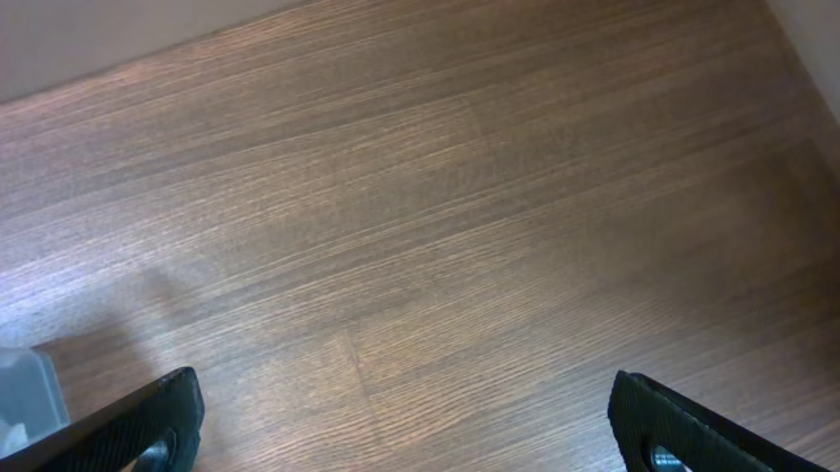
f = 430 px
Straight-line range from the fingertips to the container at (26, 395): 37 cm.
